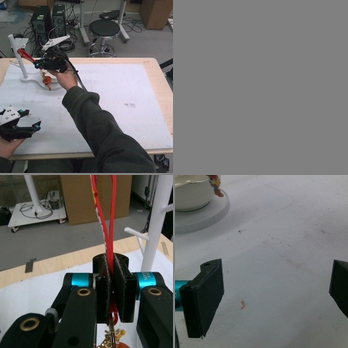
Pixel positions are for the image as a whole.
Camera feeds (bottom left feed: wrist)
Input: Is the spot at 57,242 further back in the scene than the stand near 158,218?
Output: Yes.
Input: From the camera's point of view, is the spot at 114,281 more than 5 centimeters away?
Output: Yes.
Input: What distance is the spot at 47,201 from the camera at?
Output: 212.8 centimeters.
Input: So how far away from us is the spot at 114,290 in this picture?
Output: 9.6 centimeters.
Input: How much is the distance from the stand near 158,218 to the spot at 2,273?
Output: 43.3 centimeters.
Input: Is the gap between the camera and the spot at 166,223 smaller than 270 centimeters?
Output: Yes.
